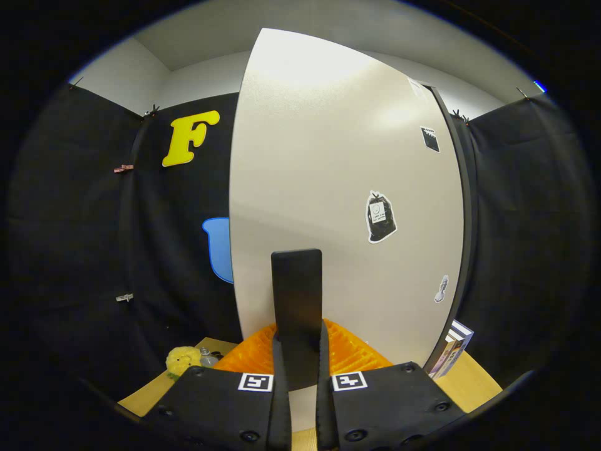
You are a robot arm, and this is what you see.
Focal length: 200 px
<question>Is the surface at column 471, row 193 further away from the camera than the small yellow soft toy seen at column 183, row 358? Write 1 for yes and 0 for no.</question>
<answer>1</answer>
